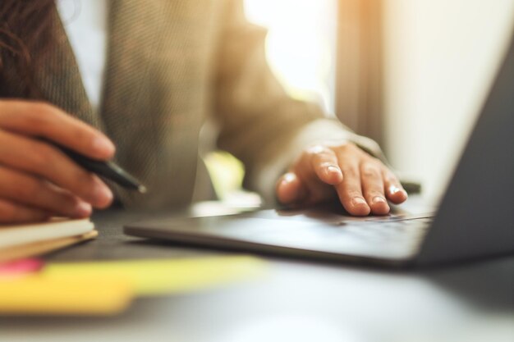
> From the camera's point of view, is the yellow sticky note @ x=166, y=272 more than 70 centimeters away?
nope
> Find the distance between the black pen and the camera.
about 50 centimeters
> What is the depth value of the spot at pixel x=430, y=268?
about 36 centimeters
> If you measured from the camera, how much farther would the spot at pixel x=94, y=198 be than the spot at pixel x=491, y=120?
about 21 centimeters
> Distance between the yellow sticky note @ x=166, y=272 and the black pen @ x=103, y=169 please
about 15 centimeters
